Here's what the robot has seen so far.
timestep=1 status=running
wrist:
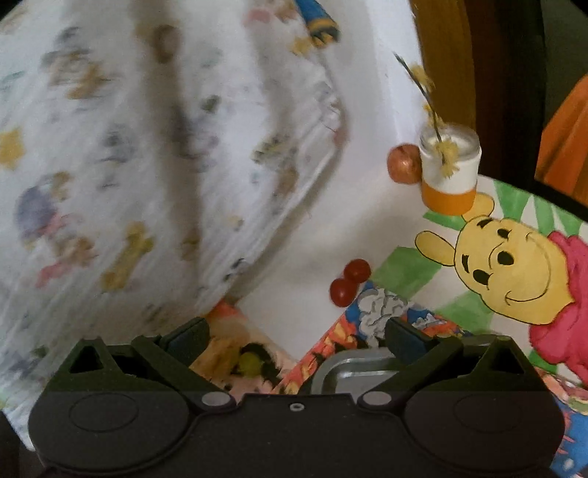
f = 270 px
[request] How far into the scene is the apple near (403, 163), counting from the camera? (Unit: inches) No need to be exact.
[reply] approx. 15 inches
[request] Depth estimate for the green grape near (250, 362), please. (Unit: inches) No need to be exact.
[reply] approx. 11 inches
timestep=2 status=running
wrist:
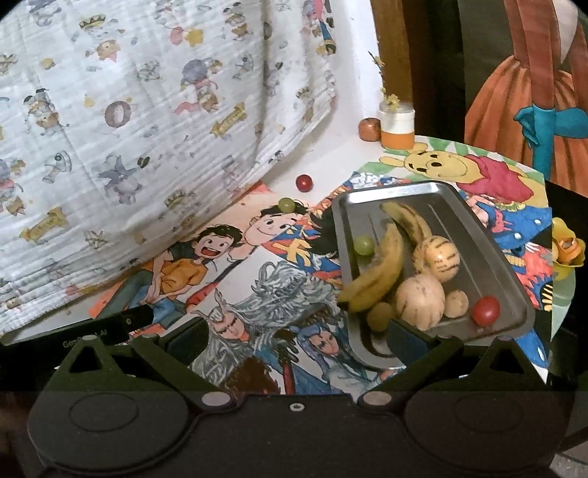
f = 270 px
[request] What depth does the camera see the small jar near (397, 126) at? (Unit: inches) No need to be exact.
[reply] approx. 21 inches
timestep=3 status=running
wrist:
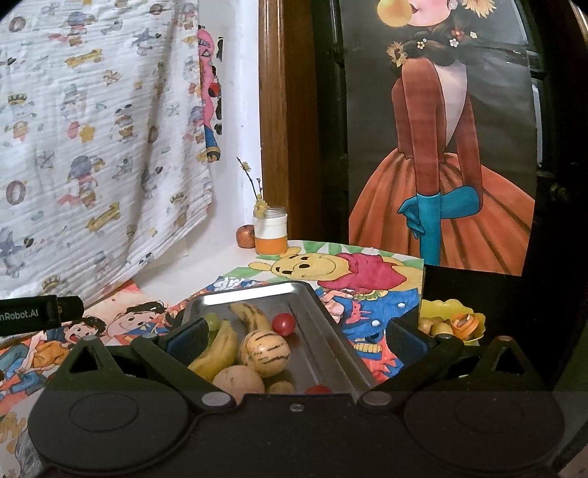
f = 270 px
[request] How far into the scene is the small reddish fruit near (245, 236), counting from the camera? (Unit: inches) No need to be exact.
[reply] approx. 28 inches
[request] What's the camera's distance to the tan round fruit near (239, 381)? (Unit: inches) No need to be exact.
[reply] approx. 9 inches
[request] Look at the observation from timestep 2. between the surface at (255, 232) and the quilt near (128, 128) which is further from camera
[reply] the surface at (255, 232)
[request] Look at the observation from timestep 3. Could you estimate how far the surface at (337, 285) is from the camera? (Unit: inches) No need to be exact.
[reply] approx. 19 inches
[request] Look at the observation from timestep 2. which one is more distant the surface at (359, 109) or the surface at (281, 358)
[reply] the surface at (359, 109)
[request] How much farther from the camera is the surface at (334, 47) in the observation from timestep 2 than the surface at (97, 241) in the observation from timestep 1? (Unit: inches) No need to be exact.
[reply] 13 inches
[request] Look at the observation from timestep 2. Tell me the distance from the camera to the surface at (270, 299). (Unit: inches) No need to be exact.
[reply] approx. 12 inches
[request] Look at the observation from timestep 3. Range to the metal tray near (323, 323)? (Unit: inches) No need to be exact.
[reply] approx. 14 inches
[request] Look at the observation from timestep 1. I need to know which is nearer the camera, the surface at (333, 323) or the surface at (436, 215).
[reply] the surface at (333, 323)
